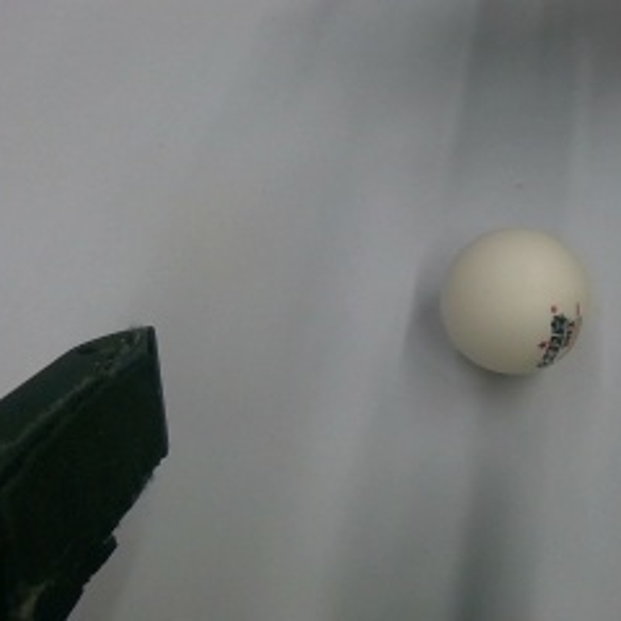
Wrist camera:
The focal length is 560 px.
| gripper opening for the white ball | 36 millimeters. |
